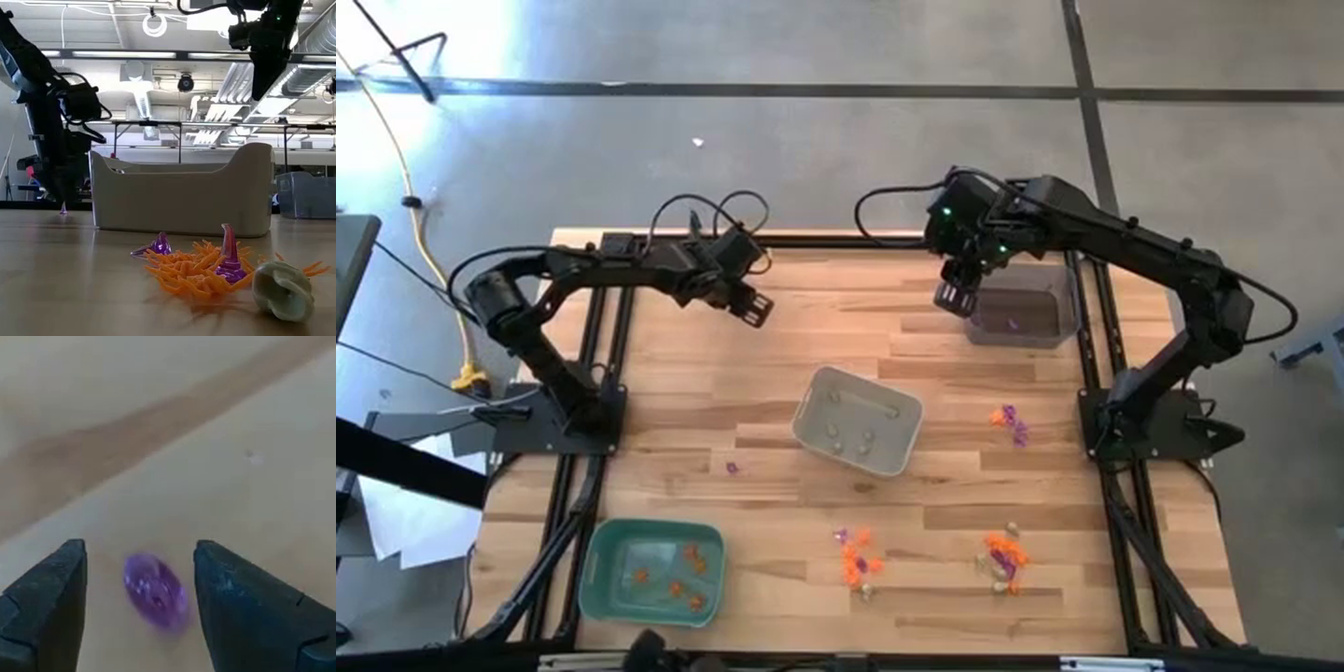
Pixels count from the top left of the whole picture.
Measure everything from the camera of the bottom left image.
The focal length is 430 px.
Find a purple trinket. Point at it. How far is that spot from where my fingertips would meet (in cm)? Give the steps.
Where the fingertips would meet: pixel (145, 562), depth ≈ 11.0 cm
Purple trinket: pixel (152, 593), depth ≈ 12.3 cm
Forward = object depth - fingertip depth = 12.3 - 11.0 = 1.3 cm
Right of the fingertips ≈ 0.3 cm
Down from the fingertips ≈ 1.1 cm
Distance = √(forward² + right² + down²) = √(1.3² + 0.3² + 1.1²) = 1.7 cm
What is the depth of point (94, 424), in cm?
12.7
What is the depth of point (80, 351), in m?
0.128
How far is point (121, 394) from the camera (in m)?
0.127
